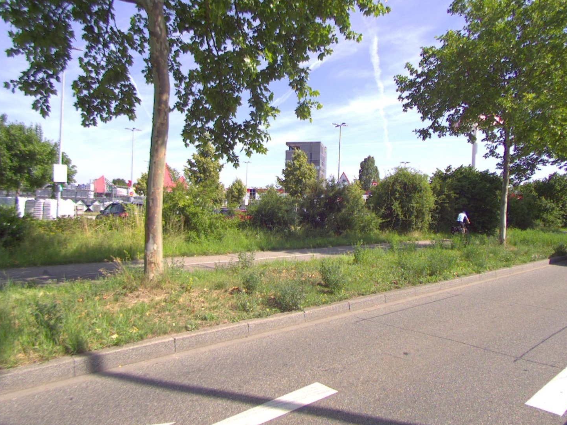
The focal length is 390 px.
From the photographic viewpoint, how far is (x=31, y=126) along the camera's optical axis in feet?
93.6

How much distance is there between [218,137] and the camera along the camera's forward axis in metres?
8.62

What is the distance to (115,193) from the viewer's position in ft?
207

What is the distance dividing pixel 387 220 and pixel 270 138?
17180 mm

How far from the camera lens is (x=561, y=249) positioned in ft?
48.3

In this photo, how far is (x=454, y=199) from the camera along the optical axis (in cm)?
2632

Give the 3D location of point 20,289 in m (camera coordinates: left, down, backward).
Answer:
(4.45, 1.26, -6.50)

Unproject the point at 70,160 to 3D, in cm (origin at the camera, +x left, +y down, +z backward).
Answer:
(2810, -659, -5086)

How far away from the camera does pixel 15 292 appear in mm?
5954

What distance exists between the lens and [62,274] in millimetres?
9032

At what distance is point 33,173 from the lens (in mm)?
28281

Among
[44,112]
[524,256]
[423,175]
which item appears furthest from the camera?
[423,175]

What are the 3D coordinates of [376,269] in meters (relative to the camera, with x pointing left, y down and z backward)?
(-2.08, 1.23, -8.70)

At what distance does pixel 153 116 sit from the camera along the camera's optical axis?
582 cm

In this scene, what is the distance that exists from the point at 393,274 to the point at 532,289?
2.88 metres

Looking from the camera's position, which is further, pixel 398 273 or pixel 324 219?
pixel 324 219

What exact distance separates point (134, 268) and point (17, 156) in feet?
91.7

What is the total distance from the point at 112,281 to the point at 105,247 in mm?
6347

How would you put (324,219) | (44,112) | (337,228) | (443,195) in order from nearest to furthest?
(44,112), (324,219), (337,228), (443,195)

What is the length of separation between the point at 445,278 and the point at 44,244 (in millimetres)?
10787

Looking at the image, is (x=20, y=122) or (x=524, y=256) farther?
(x=20, y=122)

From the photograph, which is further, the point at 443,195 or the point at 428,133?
the point at 443,195

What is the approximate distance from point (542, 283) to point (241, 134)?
298 inches
